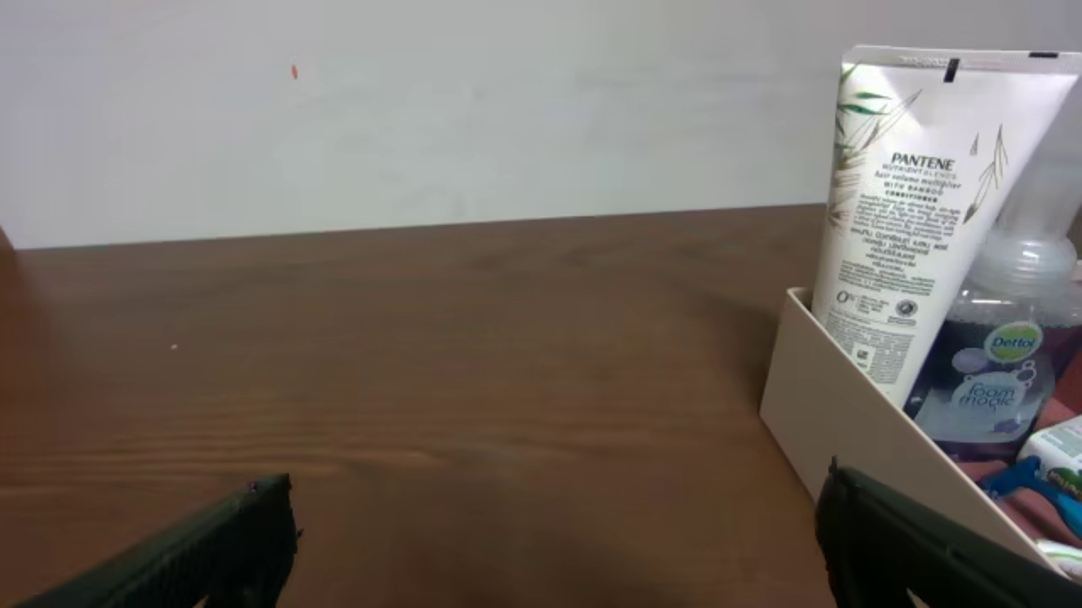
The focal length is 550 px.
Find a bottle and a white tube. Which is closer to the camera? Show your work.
Bottle: pixel (1008, 338), depth ~ 25.9 cm
White tube: pixel (944, 115), depth ~ 21.1 cm
Compare the depths: 21.1 < 25.9
Closer: white tube
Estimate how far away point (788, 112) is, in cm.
56.7
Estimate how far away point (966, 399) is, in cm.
27.8
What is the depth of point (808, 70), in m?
0.545
